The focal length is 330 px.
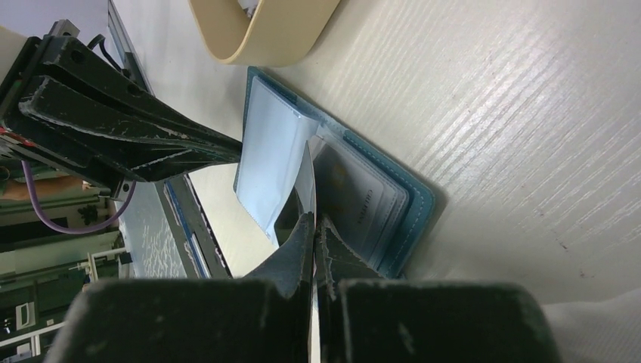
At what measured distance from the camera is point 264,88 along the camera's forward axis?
196 mm

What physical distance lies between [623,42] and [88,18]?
0.835 m

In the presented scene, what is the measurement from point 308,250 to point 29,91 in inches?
6.94

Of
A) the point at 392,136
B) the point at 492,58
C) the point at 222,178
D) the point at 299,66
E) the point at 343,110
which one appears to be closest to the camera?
the point at 492,58

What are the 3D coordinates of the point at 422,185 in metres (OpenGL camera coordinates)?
(0.040, -0.001, -0.128)

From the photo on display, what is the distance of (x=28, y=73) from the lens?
174 mm

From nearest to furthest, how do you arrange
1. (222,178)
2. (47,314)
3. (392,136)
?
(392,136), (222,178), (47,314)

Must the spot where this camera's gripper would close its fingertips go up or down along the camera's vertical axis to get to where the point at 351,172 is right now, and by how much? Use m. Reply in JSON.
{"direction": "up", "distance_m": 0.021}

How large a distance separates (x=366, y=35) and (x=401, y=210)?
0.079 meters

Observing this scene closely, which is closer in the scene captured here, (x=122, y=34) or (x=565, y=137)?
(x=565, y=137)

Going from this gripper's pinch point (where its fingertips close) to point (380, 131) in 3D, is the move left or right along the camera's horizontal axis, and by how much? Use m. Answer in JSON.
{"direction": "right", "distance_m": 0.029}

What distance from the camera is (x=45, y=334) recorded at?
3192mm

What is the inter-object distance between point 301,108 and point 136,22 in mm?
453

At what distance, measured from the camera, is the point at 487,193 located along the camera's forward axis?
0.113 m

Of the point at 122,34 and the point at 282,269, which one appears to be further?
the point at 122,34

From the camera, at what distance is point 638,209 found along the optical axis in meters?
0.084

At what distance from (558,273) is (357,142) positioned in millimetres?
89

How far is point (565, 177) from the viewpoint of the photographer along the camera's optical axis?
95mm

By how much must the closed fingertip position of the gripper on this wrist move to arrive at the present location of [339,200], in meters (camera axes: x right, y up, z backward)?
(0.011, 0.009, -0.005)

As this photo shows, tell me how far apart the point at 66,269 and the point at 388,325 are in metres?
6.426

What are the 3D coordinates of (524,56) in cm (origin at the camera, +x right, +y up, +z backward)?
(6.3, 3.9, -9.9)

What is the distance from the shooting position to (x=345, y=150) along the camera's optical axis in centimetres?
14.8

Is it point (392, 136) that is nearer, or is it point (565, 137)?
point (565, 137)

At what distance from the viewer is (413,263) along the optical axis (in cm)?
14.0

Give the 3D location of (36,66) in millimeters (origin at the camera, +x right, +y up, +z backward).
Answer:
(-153, 63, -176)

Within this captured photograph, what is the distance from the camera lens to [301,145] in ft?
0.570

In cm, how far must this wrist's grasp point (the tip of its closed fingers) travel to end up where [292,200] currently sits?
3.9
